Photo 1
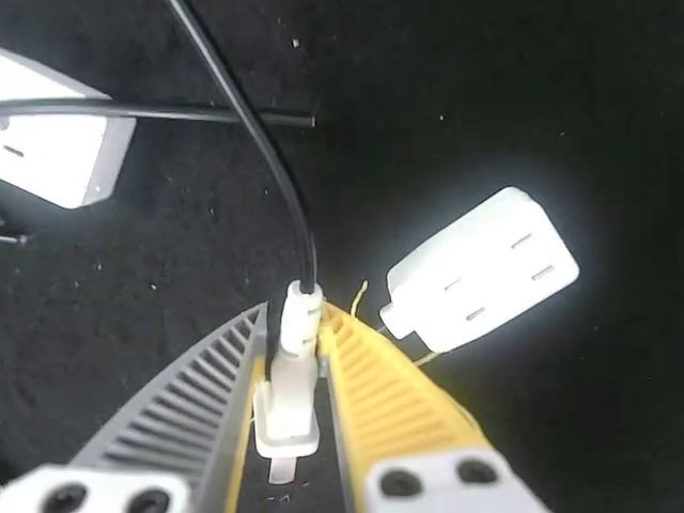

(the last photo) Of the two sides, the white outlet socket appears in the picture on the left.
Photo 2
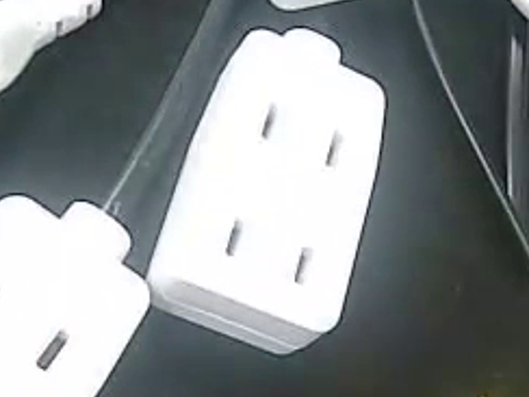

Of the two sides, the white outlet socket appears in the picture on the left.
